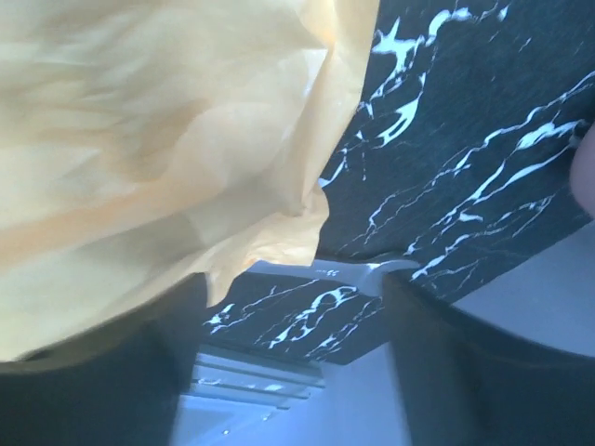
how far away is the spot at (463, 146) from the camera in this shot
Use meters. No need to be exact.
0.21 meters
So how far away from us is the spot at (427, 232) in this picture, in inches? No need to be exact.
10 inches
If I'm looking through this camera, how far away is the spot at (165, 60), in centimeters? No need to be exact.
14 centimeters
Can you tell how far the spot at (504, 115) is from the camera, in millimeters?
205 millimeters
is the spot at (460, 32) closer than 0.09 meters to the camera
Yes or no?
no
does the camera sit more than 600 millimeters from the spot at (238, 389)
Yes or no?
no
